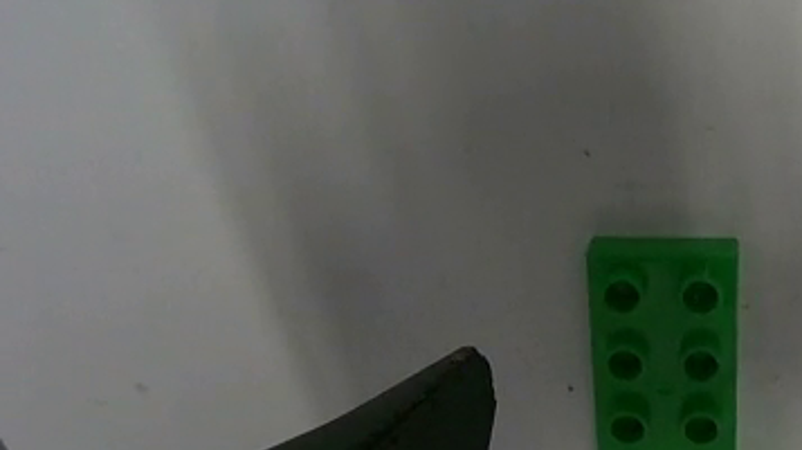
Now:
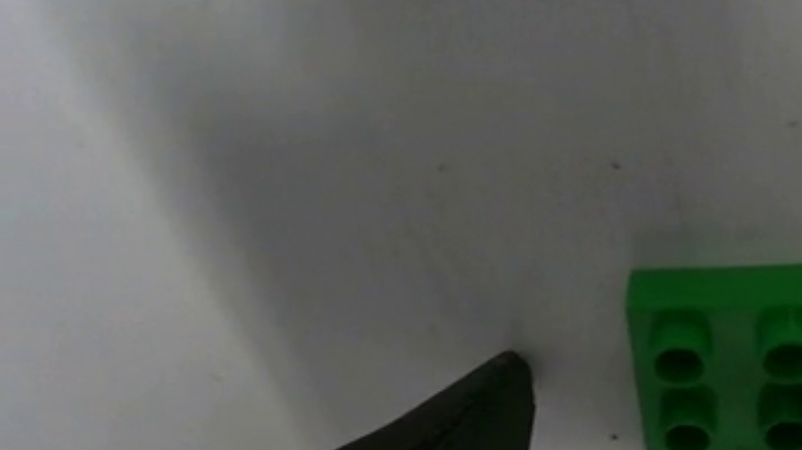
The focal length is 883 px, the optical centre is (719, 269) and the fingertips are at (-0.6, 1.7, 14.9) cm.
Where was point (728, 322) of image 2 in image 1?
[661, 281]
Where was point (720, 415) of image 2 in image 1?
[651, 352]
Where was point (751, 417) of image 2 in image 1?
[676, 365]
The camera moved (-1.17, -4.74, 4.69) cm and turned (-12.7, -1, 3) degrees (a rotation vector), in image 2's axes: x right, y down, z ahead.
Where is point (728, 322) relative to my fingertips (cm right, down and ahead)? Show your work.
Match in image 1: (661, 281)
Lens distortion: small
Without the rotation = (661, 281) rotated by (12.7, 1, -3) degrees = (671, 85)
Parallax in y = 85 − 322 = -237 px
Pixels from centre = 85 − 269 = -184 px
Depth = (focal length × move down − pixels from centre × move ahead) / parallax = (883 × (-4.74) − (-184) × 4.69) / (-237) = (-4185.42 − (-862.96)) / (-237) = -3322.46 / (-237) = 14.0 cm
Right of the camera = (x − centre x) × depth / focal length = (728 − 719) × 14.0 / 883 = 0.1 cm
Down from the camera = (y − centre y) × depth / focal length = (322 − 269) × 14.0 / 883 = 0.8 cm
From the fingertips = (right, down, depth) − fingertips = (0.1, 0.8, 14.0) − (-0.6, 1.7, 14.9) = (0.7, -0.9, -0.9) cm
If I closed now, would that point be between the fingertips? maybe
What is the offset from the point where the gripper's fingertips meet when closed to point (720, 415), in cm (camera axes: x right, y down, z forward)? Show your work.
Match in image 1: (651, 352)
Lens distortion: small
Without the rotation = (651, 352) rotated by (12.7, 1, -3) degrees = (666, 159)
Parallax in y = 159 − 415 = -256 px
Pixels from centre = 159 − 269 = -110 px
Depth = (focal length × move down − pixels from centre × move ahead) / parallax = (883 × (-4.74) − (-110) × 4.69) / (-256) = (-4185.42 − (-515.9)) / (-256) = -3669.52 / (-256) = 14.3 cm
Right of the camera = (x − centre x) × depth / focal length = (720 − 719) × 14.3 / 883 = 0.0 cm
Down from the camera = (y − centre y) × depth / focal length = (415 − 269) × 14.3 / 883 = 2.4 cm
From the fingertips = (right, down, depth) − fingertips = (0.0, 2.4, 14.3) − (-0.6, 1.7, 14.9) = (0.6, 0.7, -0.6) cm
If I closed now, would that point be between the fingertips? yes
